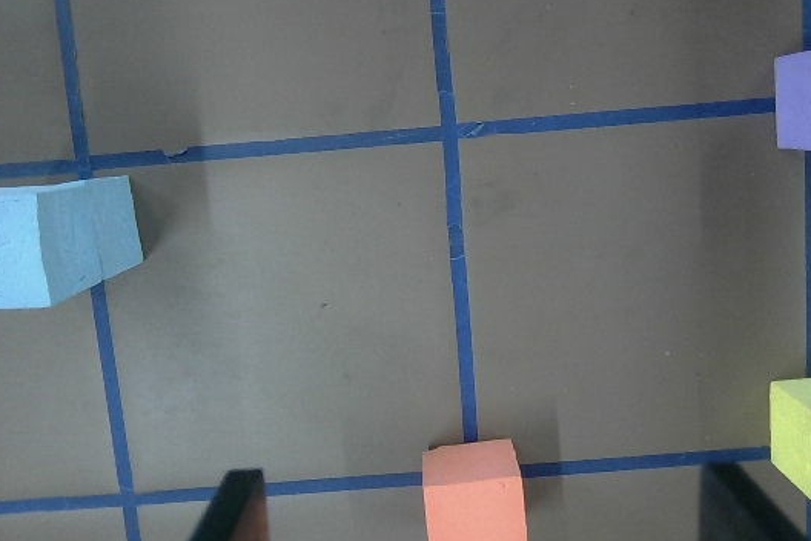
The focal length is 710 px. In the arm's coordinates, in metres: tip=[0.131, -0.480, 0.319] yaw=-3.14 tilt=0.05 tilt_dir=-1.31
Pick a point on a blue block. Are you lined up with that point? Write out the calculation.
Blue block: at (28, 246)
Where the gripper would land: (451, 279)
Error right in the image ≈ -0.216 m
Error up in the image ≈ 0.038 m
Image right, in the arm's axes = (cos(yaw), sin(yaw)) = (cos(-3.14), sin(-3.14)) = (-1.000, -0.002)
Image up, in the arm's axes = (-sin(yaw), cos(yaw)) = (0.002, -1.000)
Move = error right × image right + error up × image up = -0.216 × (-1.000, -0.002) + 0.038 × (0.002, -1.000) = (0.216, -0.038) m
Goal = tip + move = (0.131, -0.480) + (0.216, -0.038) = (0.347, -0.518) m
Length of the move = √(0.216² + (-0.038)²) = 0.219 m
Lined up (within 0.02 m)? 0.219 ≥ 0.02, so no
